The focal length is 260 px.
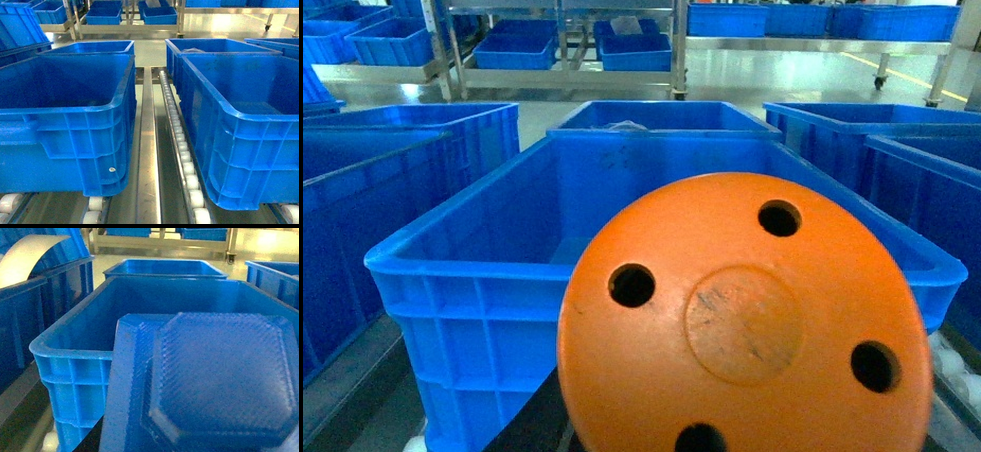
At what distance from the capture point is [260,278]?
0.87m

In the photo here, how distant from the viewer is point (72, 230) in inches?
33.83

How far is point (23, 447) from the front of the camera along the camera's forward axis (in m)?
0.35

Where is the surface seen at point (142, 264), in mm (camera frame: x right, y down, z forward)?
(-28, -297, 1023)

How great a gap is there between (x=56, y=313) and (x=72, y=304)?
0.510 feet

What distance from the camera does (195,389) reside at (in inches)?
2.72

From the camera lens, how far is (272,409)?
6.5 cm

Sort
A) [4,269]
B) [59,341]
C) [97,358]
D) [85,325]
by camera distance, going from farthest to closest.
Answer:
1. [4,269]
2. [85,325]
3. [59,341]
4. [97,358]

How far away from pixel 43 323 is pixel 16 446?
0.29m

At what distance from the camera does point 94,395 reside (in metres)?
0.23

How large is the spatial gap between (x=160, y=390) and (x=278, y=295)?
2.519 ft

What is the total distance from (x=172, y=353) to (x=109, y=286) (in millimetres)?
487

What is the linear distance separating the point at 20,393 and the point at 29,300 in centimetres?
19.7

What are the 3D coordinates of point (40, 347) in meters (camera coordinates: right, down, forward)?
(-0.091, 0.006, 0.226)

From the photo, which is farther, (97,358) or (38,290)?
(38,290)

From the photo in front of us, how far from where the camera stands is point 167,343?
76 mm

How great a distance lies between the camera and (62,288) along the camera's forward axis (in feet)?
2.38

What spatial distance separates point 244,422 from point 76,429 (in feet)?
0.73

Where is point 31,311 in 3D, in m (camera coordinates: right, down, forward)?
(-0.236, -0.058, 0.539)

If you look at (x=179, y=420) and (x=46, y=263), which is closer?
(x=179, y=420)

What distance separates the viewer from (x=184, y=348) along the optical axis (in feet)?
0.25

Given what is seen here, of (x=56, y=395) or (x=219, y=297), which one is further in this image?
(x=219, y=297)

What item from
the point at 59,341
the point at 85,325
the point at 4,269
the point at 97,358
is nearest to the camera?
the point at 97,358
